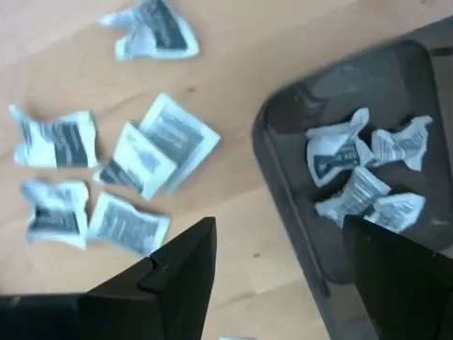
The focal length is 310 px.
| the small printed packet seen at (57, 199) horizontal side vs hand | left |
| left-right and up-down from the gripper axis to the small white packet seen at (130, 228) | 4 inches left and 2 inches down |
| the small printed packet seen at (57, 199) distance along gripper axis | 4 inches |
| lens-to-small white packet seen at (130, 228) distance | 9 inches |
